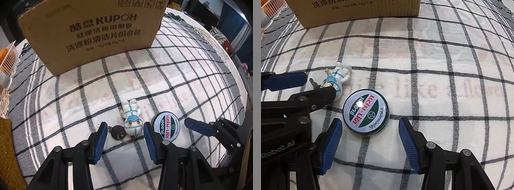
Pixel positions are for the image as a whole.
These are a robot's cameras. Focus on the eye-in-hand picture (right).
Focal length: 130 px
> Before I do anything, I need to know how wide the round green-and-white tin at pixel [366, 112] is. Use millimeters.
48 millimeters.
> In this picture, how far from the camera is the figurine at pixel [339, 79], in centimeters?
15.0 centimeters.
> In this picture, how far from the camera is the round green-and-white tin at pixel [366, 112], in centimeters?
12.7 centimeters.
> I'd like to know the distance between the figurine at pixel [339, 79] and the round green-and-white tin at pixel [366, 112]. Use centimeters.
5.2 centimeters.
